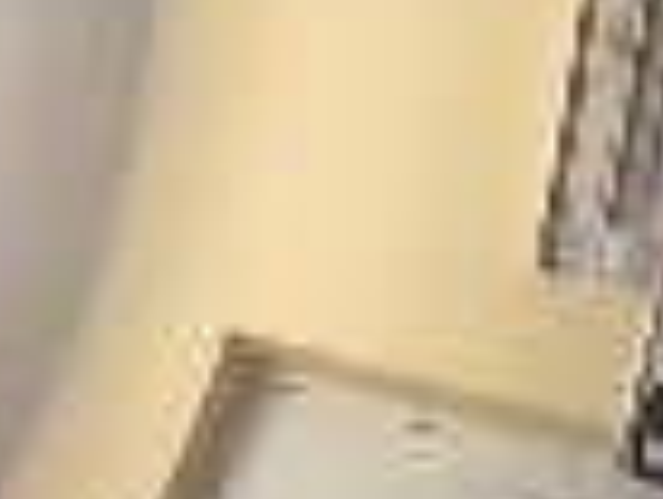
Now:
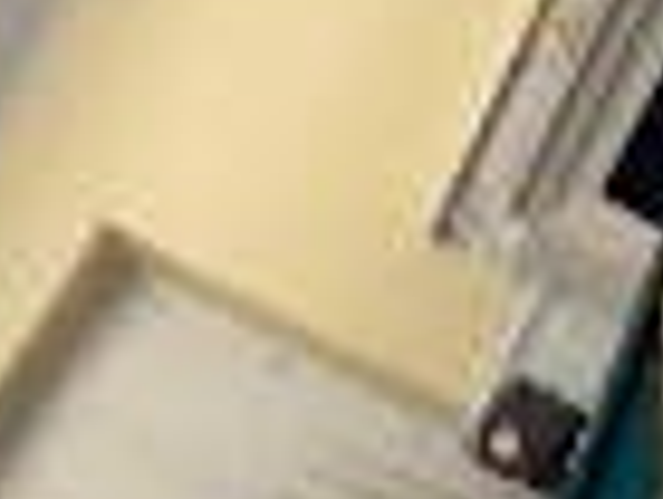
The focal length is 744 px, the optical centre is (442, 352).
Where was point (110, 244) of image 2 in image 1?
[238, 348]
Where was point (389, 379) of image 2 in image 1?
[531, 414]
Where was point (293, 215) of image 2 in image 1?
[401, 283]
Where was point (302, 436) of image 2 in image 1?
[459, 489]
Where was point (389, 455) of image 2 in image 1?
[546, 489]
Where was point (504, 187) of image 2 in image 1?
[596, 204]
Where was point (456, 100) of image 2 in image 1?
[527, 134]
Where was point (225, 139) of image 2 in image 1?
[321, 227]
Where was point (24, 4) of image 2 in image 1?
[103, 151]
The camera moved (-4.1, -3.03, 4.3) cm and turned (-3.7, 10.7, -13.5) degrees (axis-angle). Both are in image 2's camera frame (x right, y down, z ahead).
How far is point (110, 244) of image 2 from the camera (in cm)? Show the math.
Same point in image 1: (238, 348)
Lens distortion: too large to triangulate
Depth by eye ≈ 343.2 cm
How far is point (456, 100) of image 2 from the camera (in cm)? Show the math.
Same point in image 1: (527, 134)
Lens distortion: too large to triangulate
Depth by eye ≈ 308.0 cm
